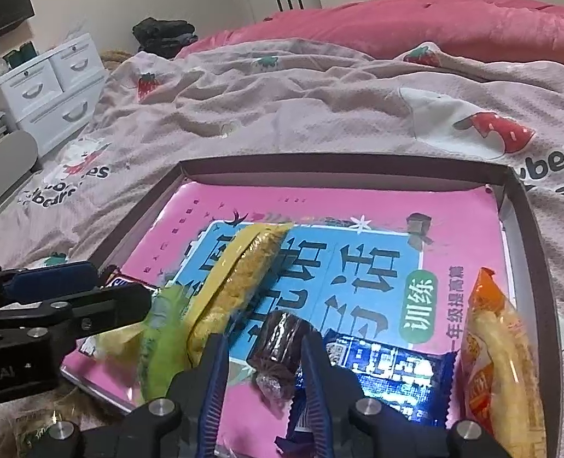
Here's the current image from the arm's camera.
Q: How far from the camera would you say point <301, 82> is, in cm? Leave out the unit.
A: 47.1
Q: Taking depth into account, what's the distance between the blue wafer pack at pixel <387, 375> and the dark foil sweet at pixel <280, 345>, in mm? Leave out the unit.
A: 52
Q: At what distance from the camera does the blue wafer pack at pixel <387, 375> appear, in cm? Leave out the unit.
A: 12.7
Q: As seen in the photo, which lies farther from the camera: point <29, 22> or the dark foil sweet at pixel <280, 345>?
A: point <29, 22>
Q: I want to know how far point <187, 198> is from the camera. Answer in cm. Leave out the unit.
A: 31.3
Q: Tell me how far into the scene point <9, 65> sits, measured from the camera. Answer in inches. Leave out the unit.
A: 38.8
